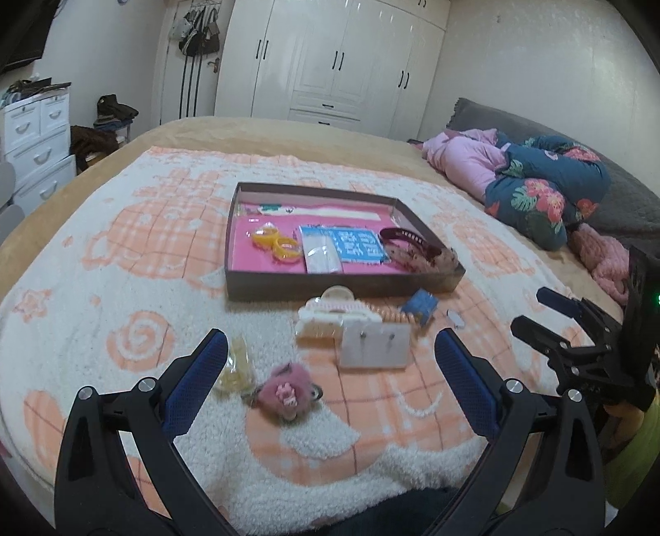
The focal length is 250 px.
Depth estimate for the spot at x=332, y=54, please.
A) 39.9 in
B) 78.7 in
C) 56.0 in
B)
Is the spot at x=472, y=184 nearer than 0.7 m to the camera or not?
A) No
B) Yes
A)
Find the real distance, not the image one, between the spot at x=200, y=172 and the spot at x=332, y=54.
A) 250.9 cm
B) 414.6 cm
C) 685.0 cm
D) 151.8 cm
A)
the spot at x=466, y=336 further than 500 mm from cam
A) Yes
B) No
B)
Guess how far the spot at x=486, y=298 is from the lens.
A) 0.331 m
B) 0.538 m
A)
